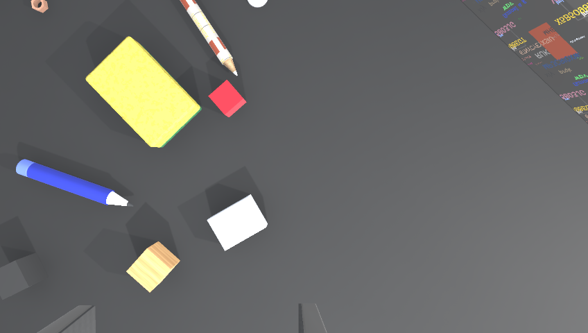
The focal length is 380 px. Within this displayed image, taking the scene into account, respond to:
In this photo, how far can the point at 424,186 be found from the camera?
40.6 cm

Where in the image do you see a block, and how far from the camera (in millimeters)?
[237, 222], 385 millimeters

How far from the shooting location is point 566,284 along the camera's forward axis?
40.8 cm

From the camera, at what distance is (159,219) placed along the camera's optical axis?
40.7 centimetres

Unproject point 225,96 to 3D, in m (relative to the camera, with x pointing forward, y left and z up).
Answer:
(0.379, 0.069, 0.070)

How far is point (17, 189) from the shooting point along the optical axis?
16.00 inches

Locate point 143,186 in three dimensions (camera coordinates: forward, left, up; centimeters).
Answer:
(40.6, 16.3, -2.2)

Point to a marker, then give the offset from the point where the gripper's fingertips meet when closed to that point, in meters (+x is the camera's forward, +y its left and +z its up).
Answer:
(70, 183), offset (0.273, 0.202, 0.031)

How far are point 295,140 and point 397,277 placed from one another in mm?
186

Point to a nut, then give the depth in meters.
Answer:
(42, 7), 0.395 meters

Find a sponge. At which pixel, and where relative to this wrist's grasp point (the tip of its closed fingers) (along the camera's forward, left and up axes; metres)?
[143,93], offset (0.257, 0.119, 0.121)

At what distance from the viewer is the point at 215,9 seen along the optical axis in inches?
15.80

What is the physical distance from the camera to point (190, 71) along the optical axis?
0.403m

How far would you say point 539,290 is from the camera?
40.8cm

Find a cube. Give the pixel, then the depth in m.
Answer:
(152, 266), 0.376 m

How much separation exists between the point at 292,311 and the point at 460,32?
1.154 feet

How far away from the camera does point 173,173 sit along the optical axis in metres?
0.406

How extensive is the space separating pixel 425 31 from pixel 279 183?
8.89 inches

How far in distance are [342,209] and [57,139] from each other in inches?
12.44
